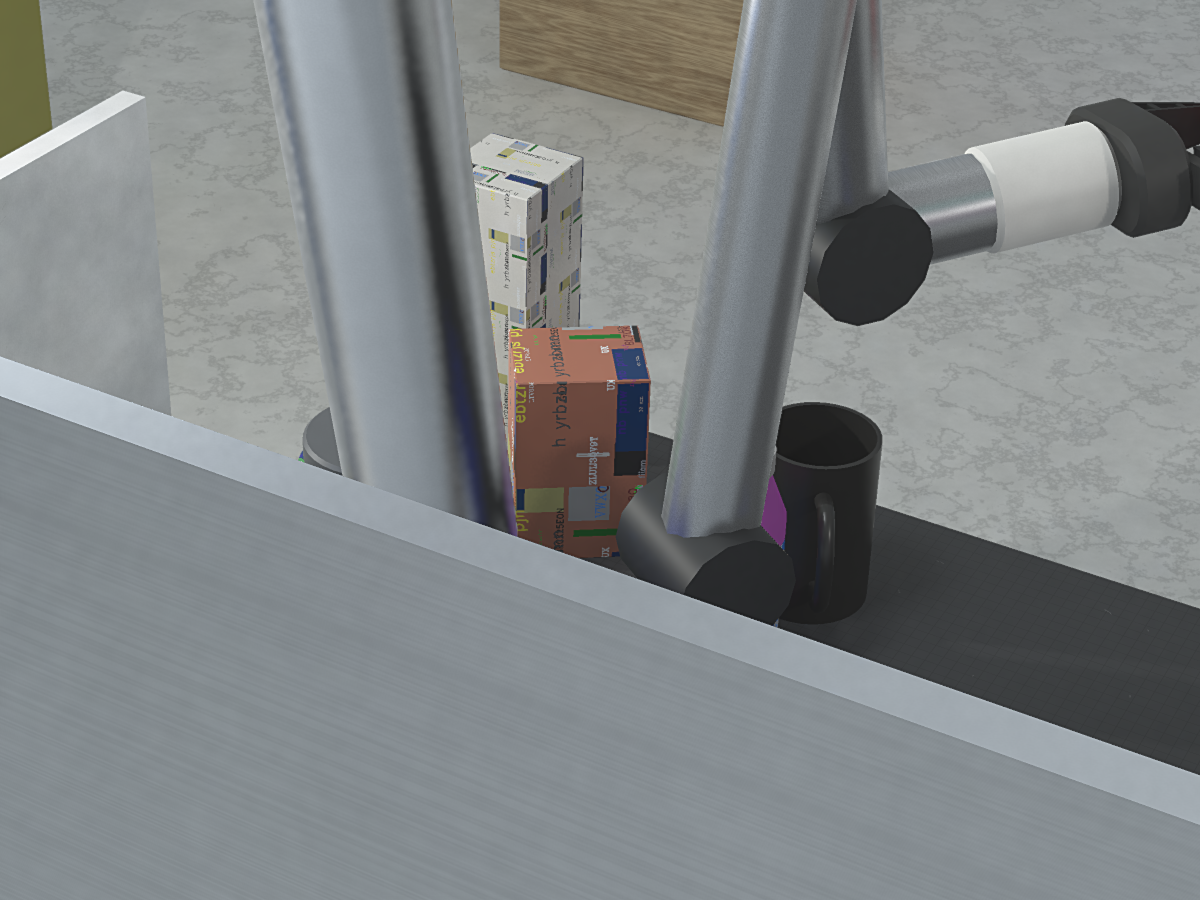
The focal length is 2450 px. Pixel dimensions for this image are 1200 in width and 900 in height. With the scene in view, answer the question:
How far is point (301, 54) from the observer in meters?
0.914

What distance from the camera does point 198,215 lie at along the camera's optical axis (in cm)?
325.3

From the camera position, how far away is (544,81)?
3.639 meters

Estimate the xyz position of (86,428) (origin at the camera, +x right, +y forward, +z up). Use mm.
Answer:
(-170, 814, 7)

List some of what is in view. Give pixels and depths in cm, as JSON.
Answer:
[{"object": "mug", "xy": [827, 506], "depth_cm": 137.2}]

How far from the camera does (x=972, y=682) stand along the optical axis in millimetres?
1394

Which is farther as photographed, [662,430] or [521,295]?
[662,430]

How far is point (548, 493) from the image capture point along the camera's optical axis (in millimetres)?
1457

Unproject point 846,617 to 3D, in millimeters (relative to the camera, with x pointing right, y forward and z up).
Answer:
(145, 1442, -98)

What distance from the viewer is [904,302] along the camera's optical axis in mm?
1145

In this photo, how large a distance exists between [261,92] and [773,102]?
263.9cm

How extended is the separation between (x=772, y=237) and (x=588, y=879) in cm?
36.2

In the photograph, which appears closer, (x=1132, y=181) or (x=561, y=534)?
(x=1132, y=181)

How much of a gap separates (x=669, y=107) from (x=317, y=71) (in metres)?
2.665

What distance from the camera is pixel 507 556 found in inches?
29.83

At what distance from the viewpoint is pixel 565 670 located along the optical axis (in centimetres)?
75.5

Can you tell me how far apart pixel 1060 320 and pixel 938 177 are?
1979 mm

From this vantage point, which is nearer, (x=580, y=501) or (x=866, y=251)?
(x=866, y=251)
